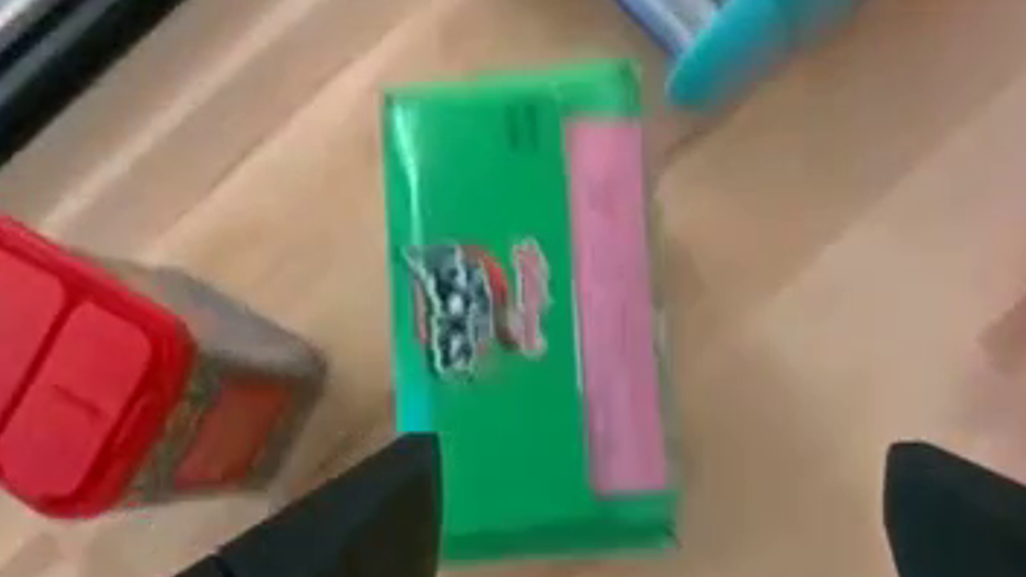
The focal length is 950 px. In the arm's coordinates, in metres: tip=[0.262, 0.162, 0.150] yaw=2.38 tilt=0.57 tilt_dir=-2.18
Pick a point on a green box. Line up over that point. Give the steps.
Green box: at (523, 304)
Going straight down, the gripper lands at: (669, 483)
Error right in the image ≈ -0.021 m
Error up in the image ≈ 0.025 m
Image right, in the arm's axes = (cos(yaw), sin(yaw)) = (cos(2.38), sin(2.38)) = (-0.724, 0.690)
Image up, in the arm's axes = (-sin(yaw), cos(yaw)) = (-0.690, -0.724)
Move = error right × image right + error up × image up = -0.021 × (-0.724, 0.690) + 0.025 × (-0.690, -0.724) = (-0.002, -0.033) m
Goal = tip + move = (0.262, 0.162) + (-0.002, -0.033) = (0.260, 0.129) m
Distance to move = √((-0.002)² + (-0.033)²) = 0.033 m
Lined up before moving (within 0.02 m)? 0.033 ≥ 0.02, so no
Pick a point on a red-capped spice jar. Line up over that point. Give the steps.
Red-capped spice jar: at (71, 371)
Going straight down, the gripper lands at: (669, 483)
Error right in the image ≈ -0.120 m
Error up in the image ≈ 0.024 m
Image right, in the arm's axes = (cos(yaw), sin(yaw)) = (cos(2.38), sin(2.38)) = (-0.724, 0.690)
Image up, in the arm's axes = (-sin(yaw), cos(yaw)) = (-0.690, -0.724)
Move = error right × image right + error up × image up = -0.120 × (-0.724, 0.690) + 0.024 × (-0.690, -0.724) = (0.070, -0.100) m
Goal = tip + move = (0.262, 0.162) + (0.070, -0.100) = (0.332, 0.062) m
Distance to move = √(0.070² + (-0.100)²) = 0.122 m
Lined up before moving (within 0.02 m)? 0.122 ≥ 0.02, so no
